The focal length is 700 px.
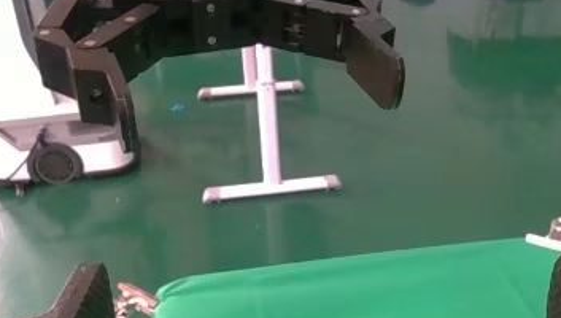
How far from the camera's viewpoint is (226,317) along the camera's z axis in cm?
86.2

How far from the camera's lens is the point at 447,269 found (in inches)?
36.85

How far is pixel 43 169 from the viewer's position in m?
2.278

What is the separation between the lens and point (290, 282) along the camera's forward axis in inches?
36.43

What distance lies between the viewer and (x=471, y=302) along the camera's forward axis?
2.854ft

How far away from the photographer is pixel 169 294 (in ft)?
2.971

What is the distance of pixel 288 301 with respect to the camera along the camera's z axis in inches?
34.96

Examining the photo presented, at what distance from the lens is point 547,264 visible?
0.937 metres
